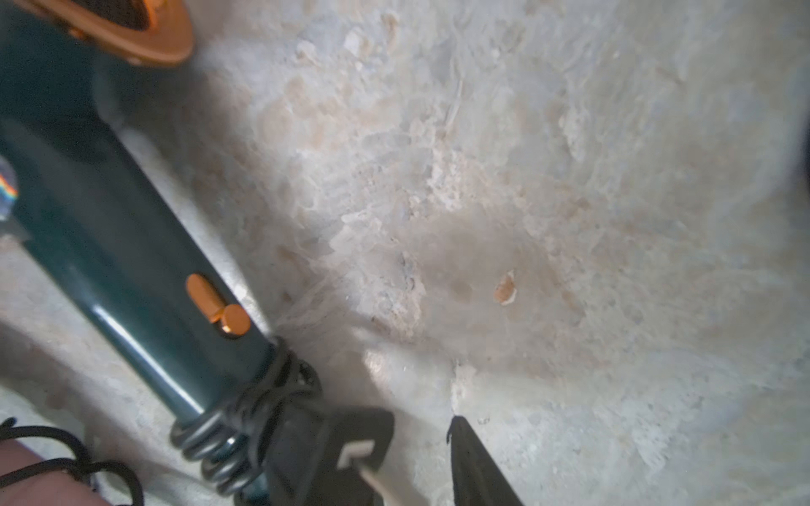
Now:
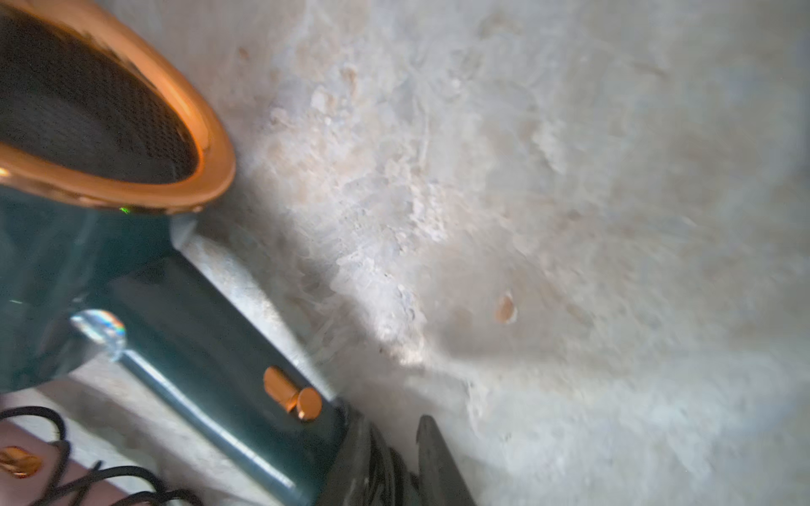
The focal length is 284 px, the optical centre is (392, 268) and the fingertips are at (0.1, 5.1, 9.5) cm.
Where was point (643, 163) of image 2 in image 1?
[651, 163]
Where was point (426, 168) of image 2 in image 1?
[451, 134]
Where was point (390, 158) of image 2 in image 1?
[416, 117]
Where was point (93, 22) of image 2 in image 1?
out of view
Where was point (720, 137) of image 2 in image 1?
[718, 151]
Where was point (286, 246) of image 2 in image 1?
[289, 193]
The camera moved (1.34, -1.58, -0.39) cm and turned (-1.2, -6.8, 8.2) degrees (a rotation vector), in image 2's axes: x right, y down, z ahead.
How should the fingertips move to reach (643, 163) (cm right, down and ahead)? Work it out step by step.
In image 1: (651, 163)
Lens distortion: small
With the camera's turn undone = (651, 163) rotated by (1.2, 6.8, -8.2) degrees = (702, 99)
Disparity in y = 99 − 163 = -64 px
Pixels from centre = 99 − 268 = -169 px
Depth = (focal length × move down − pixels from centre × move ahead) / disparity = (284 × (-1.58) − (-169) × (-0.39)) / (-64) = (-448.72 − 65.91) / (-64) = -514.63 / (-64) = 8.0 cm
Right of the camera ≈ 7.1 cm
Down from the camera ≈ -2.8 cm
Offset = (right, down, depth) − fingertips = (7.1, -2.8, 8.0) − (0.1, 5.1, 9.5) = (7.0, -7.9, -1.5) cm
Is that point where the fingertips would close? no
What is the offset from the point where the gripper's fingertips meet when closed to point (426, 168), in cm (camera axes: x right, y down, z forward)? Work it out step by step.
In image 1: (451, 134)
Lens distortion: small
With the camera's turn undone = (451, 134) rotated by (1.2, 6.8, -8.2) degrees = (467, 113)
Disparity in y = 113 − 168 = -55 px
Pixels from centre = 113 − 268 = -155 px
Depth = (focal length × move down − pixels from centre × move ahead) / disparity = (284 × (-1.58) − (-155) × (-0.39)) / (-55) = (-448.72 − 60.45) / (-55) = -509.17 / (-55) = 9.3 cm
Right of the camera ≈ 1.1 cm
Down from the camera ≈ -3.0 cm
Offset = (right, down, depth) − fingertips = (1.1, -3.0, 9.3) − (0.1, 5.1, 9.5) = (1.0, -8.1, -0.2) cm
Is that point where the fingertips would close? no
